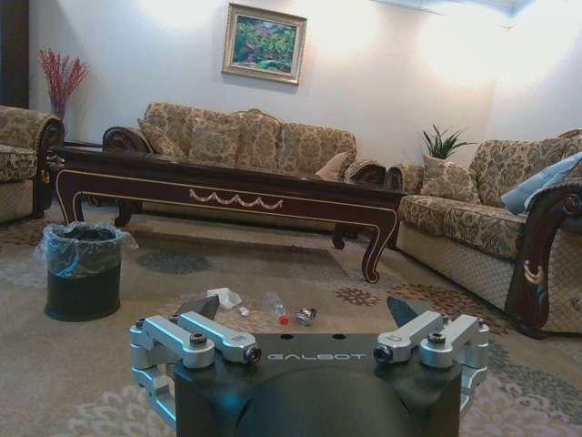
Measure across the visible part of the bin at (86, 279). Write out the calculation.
Physical size ≈ 33.8 cm
Edges: (86, 223), (86, 320)
Apparent size = 320 − 223 = 97 px
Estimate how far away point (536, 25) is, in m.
3.47
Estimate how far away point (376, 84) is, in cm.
377.5
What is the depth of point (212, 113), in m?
3.38
